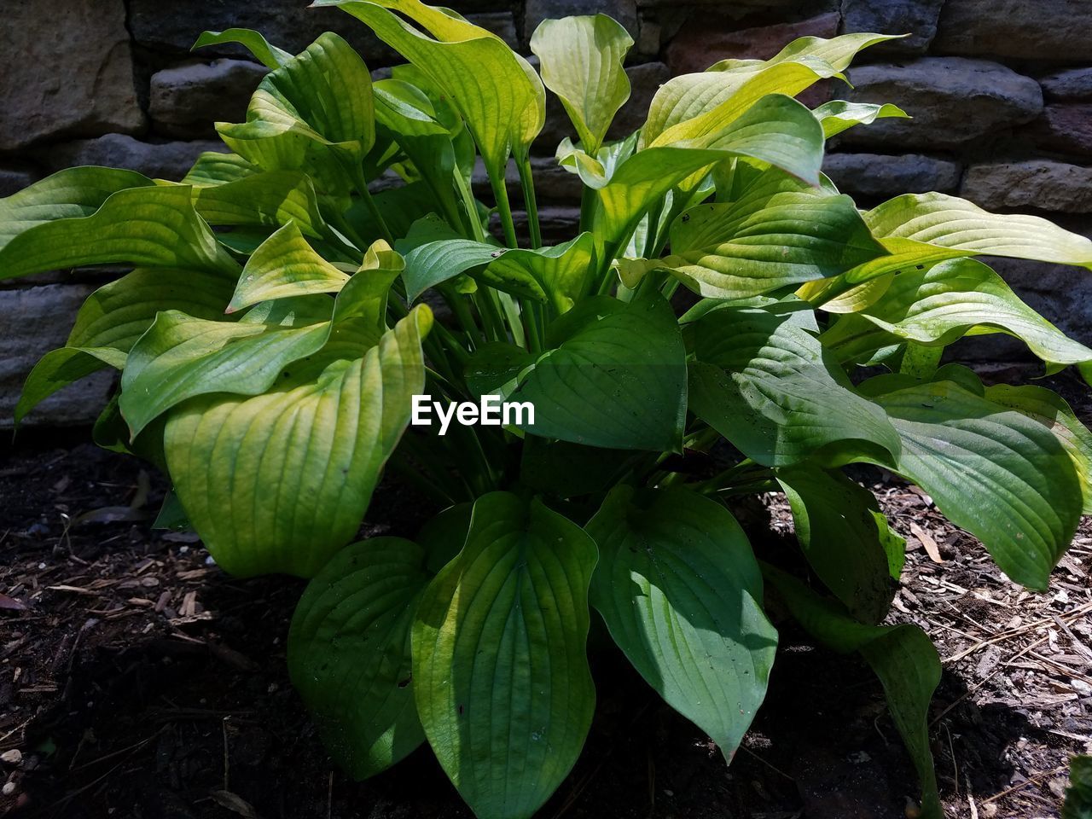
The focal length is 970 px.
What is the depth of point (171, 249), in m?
0.717
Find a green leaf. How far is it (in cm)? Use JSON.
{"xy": [246, 343], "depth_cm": 61.1}
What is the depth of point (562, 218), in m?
1.073
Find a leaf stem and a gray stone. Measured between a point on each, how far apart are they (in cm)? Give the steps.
Leaf stem: at (530, 200), depth ≈ 84.2 cm
Gray stone: at (943, 101), depth ≈ 104.6 cm
Difference across the image ≈ 46.6 cm
Depth difference = 104.6 - 84.2 = 20.4 cm
Straight-line distance = sqrt(difference across the image^2 + depth difference^2) = sqrt(46.6^2 + 20.4^2) = 50.9 cm
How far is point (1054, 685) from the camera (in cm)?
78.0
